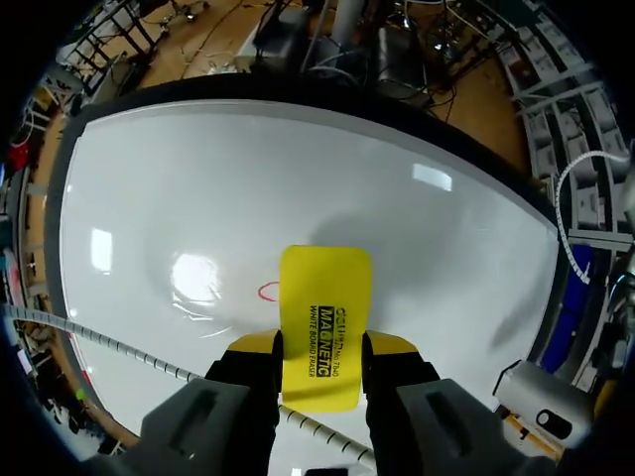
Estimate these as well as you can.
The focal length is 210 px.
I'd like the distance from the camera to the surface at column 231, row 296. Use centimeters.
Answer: Looks like 15.7 cm.
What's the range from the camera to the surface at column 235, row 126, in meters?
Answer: Approximately 0.149 m.
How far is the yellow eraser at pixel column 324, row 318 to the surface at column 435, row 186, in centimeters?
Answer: The distance is about 15.5 cm.
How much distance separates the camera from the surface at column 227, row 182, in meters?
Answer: About 0.152 m.
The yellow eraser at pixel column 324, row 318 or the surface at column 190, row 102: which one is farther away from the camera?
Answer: That would be the surface at column 190, row 102.
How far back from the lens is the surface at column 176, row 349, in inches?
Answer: It's roughly 6.0 in from the lens.
